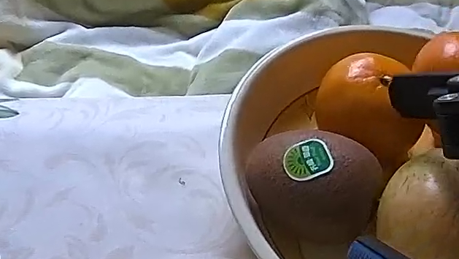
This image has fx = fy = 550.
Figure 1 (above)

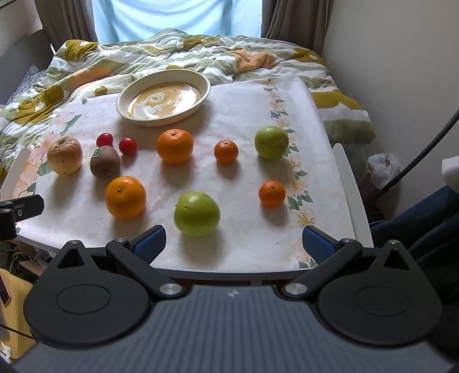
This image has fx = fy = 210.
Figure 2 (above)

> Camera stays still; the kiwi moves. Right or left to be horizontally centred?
Right.
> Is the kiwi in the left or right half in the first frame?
Right.
